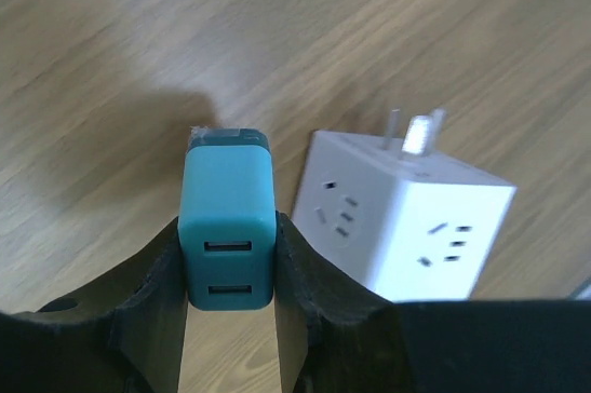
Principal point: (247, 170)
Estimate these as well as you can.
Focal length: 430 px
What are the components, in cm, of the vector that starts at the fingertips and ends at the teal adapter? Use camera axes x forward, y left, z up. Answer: (-3.5, 0.0, 0.6)
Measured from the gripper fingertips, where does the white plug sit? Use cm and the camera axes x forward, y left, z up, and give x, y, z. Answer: (-0.6, -5.7, 0.4)
